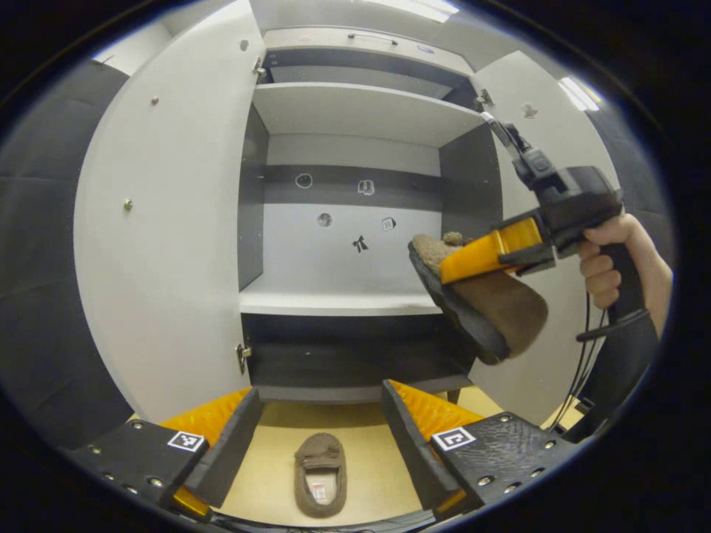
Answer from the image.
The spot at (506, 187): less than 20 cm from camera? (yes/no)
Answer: No.
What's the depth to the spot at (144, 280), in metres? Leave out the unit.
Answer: 0.11
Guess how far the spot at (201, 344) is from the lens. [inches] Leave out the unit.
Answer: 8
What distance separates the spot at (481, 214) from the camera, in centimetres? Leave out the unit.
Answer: 47
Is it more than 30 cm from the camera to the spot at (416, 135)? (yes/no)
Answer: Yes.
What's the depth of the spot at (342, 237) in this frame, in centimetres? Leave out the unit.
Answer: 57
